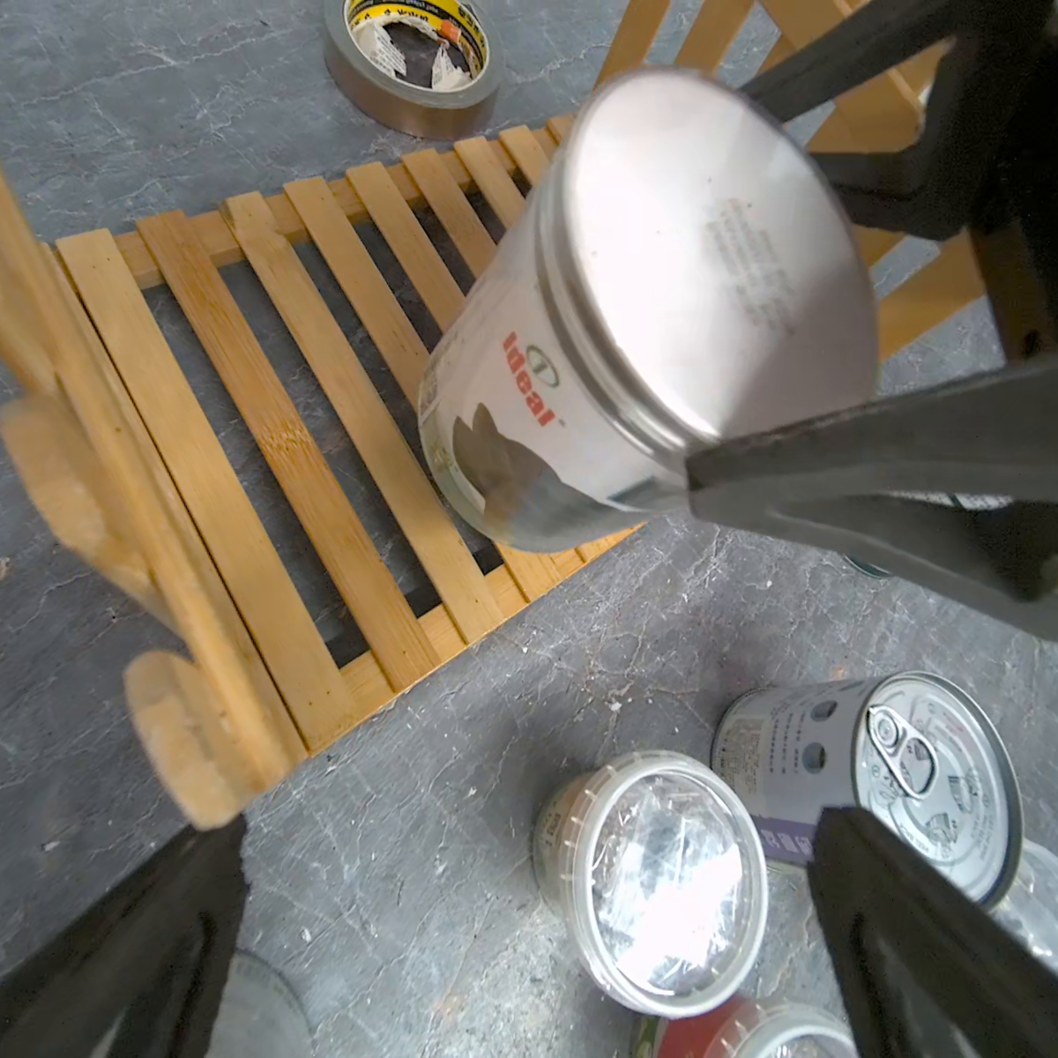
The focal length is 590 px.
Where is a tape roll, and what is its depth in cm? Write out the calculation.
Pixel: (422, 112)
Edge pixels: (329, 69), (500, 69)
Apparent size = 500 - 329 = 171 px
Real size ≈ 9.6 cm
Depth = focal length × real size / apparent size = 590 × 9.6 / 171 = 33.1 cm
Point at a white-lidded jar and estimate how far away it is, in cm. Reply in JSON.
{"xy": [646, 846], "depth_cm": 18.9}
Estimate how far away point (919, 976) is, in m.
0.073
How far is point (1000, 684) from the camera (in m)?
0.340
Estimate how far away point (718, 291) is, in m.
0.116
